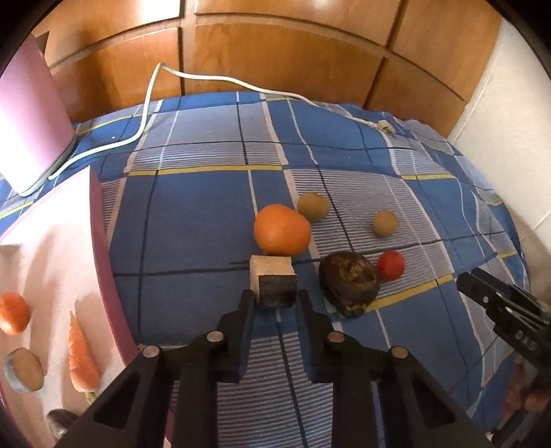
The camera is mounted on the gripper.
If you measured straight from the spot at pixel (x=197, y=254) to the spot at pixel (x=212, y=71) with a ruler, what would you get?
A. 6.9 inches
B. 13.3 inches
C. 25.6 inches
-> B.
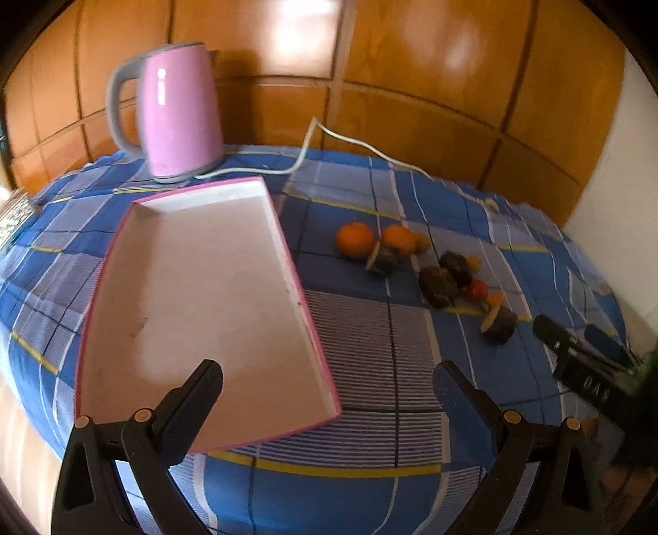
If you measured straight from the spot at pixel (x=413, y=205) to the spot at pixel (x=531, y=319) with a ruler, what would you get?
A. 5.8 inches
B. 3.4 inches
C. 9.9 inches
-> C.
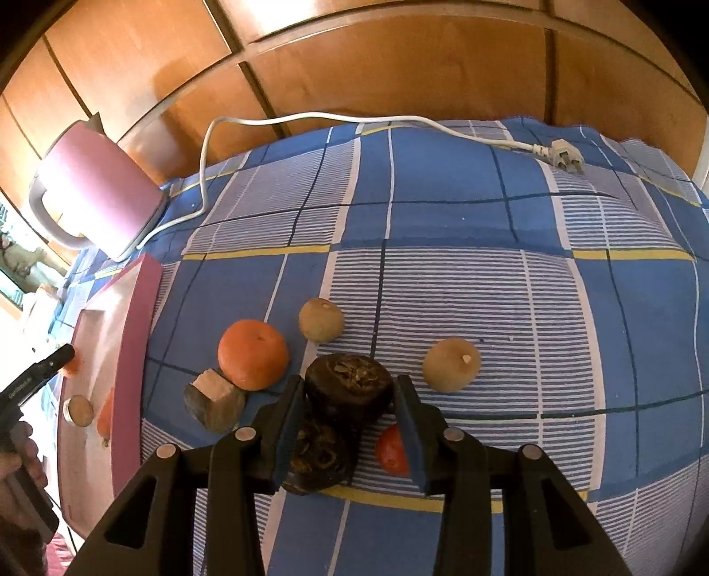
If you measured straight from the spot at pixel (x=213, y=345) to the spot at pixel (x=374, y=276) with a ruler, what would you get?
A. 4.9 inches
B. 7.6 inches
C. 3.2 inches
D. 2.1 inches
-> A.
